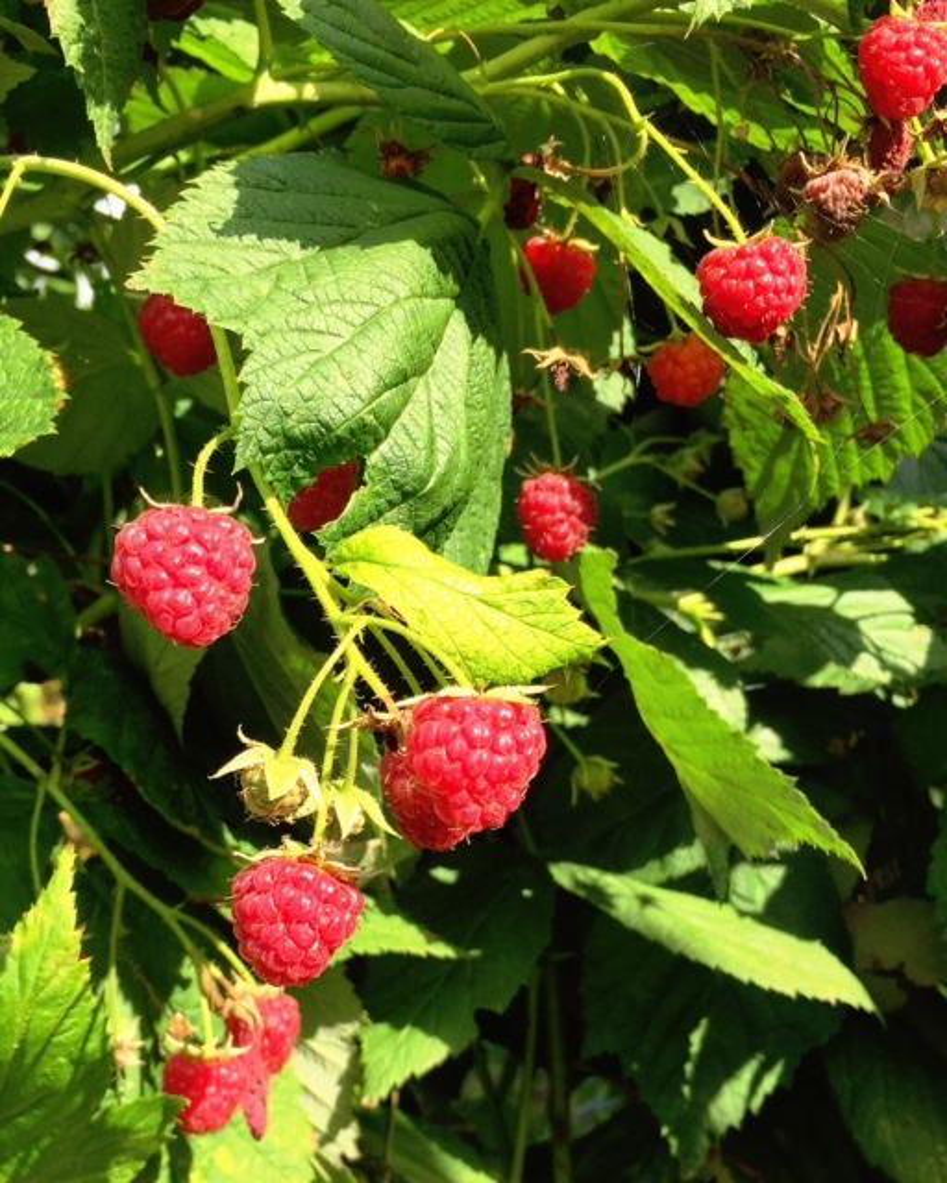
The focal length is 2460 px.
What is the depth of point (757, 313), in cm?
34.6
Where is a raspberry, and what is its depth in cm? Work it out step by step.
Position in the image: (461, 768)
Edges: (398, 823), (531, 705)
Span in the image = sqrt((531 - 398)**2 + (823 - 705)**2) = 178 px
Actual span ~ 2.2 cm
Distance from the camera = focal length * actual span / span in the image = 2460 * 2.2 / 178 = 30.4 cm
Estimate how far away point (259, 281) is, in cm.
33.1
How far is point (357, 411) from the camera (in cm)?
32.7
